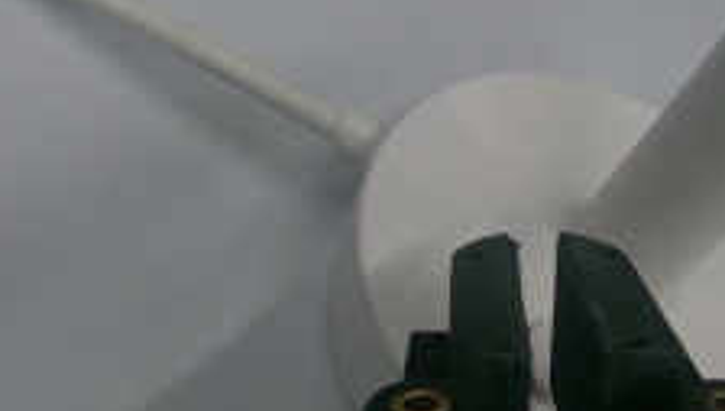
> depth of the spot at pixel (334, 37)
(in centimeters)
20.0 centimeters
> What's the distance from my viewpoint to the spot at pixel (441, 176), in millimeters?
137 millimeters
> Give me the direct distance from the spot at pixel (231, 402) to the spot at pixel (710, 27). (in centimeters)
21.5 centimeters
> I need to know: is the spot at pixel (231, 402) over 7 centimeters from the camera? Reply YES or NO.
YES
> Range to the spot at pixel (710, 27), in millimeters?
246 millimeters
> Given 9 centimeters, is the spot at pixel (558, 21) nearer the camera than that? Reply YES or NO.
NO
